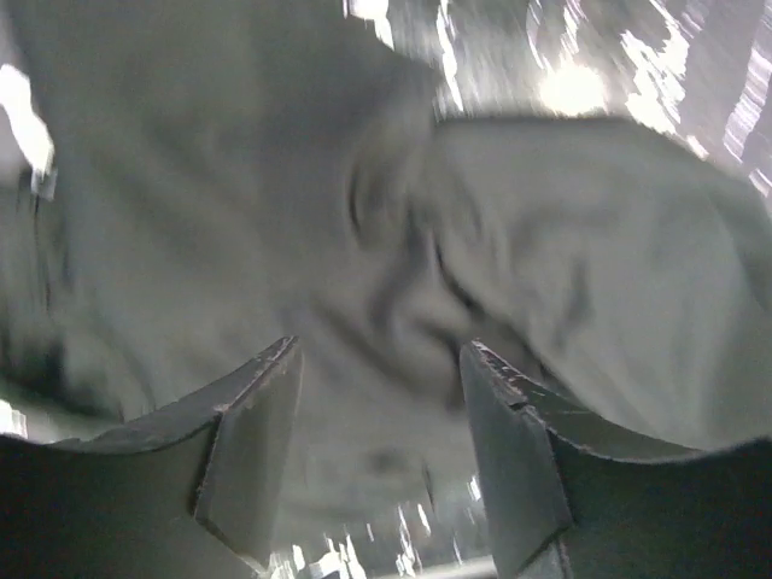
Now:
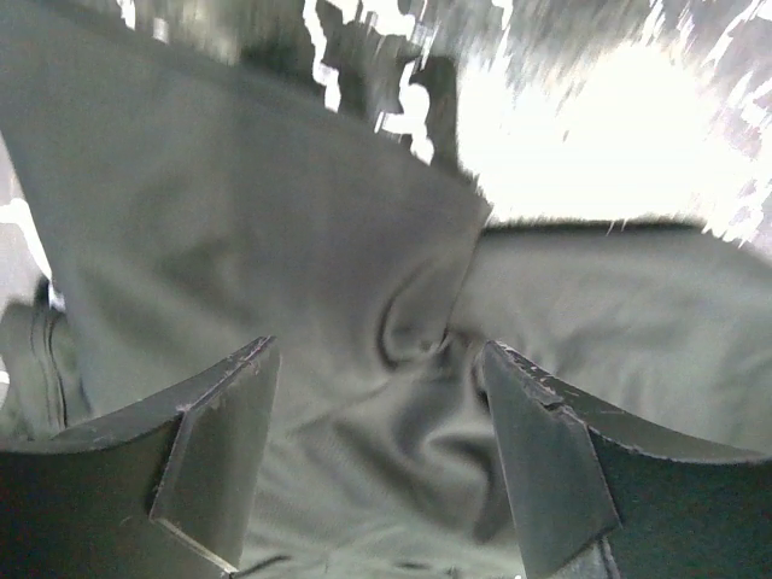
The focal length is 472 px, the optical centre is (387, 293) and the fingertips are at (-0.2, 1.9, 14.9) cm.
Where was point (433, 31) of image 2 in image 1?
out of view
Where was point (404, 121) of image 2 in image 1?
[368, 6]
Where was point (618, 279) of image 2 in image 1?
[558, 165]
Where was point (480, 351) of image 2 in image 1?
[442, 234]
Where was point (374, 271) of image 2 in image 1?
[344, 155]
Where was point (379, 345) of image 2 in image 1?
[351, 222]
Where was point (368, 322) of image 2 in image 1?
[341, 203]
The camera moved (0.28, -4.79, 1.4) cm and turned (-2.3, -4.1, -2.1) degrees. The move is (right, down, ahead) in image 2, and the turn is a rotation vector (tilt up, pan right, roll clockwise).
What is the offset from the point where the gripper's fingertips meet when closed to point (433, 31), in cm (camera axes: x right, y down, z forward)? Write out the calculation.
Same point in image 1: out of view, so can't triangulate
Depth ≈ 13.2 cm
Right of the camera = (x - centre x) · depth / focal length = (433 - 387) · 13.2 / 472 = 1.3 cm
Down from the camera = (y - centre y) · depth / focal length = (31 - 293) · 13.2 / 472 = -7.3 cm
Offset = (right, down, depth) - fingertips = (1.3, -7.3, 13.2) - (-0.2, 1.9, 14.9) = (1.5, -9.2, -1.7) cm
Between the fingers? no
